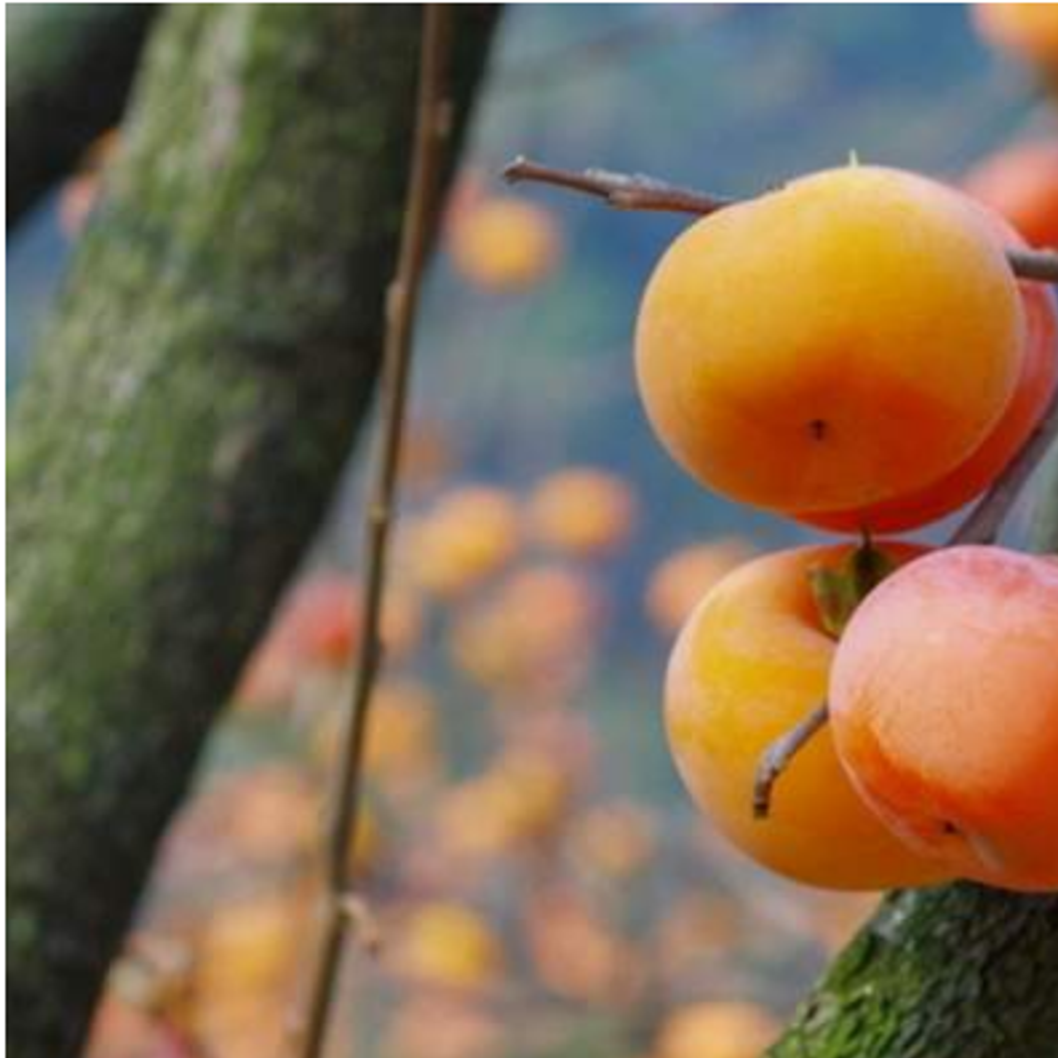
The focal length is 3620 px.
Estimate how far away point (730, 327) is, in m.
0.655
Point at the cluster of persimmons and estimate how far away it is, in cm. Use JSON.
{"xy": [973, 639], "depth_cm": 62.5}
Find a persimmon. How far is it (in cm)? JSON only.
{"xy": [832, 340], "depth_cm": 65.0}
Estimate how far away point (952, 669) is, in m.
0.624
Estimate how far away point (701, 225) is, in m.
0.668
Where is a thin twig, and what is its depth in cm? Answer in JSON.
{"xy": [1021, 260], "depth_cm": 69.4}
